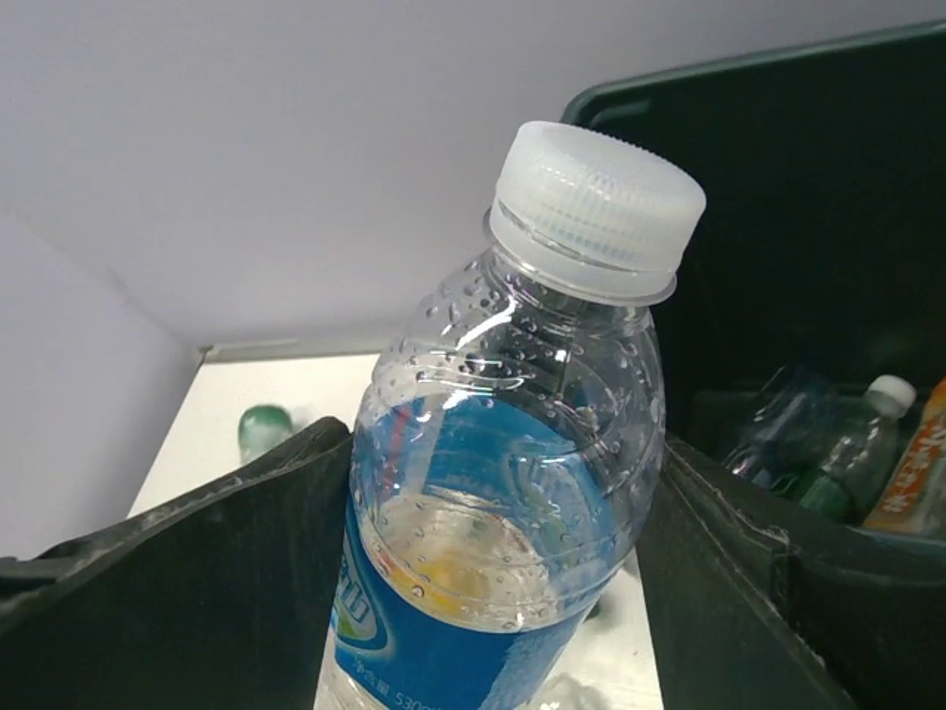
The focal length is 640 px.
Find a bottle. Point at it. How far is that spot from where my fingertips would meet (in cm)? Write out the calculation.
Where the fingertips would meet: pixel (489, 430), depth ≈ 14.9 cm
Bottle: pixel (507, 437), depth ≈ 10.6 cm
Ahead = object depth - fingertip depth = 10.6 - 14.9 = -4.3 cm
Right of the fingertips ≈ 0.4 cm
Down from the fingertips ≈ -0.4 cm
Distance = sqrt(ahead^2 + right^2 + down^2) = sqrt((-4.3)^2 + 0.4^2 + (-0.4)^2) = 4.3 cm
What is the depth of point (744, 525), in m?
0.085
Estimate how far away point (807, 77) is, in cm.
34.6
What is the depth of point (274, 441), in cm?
76.3
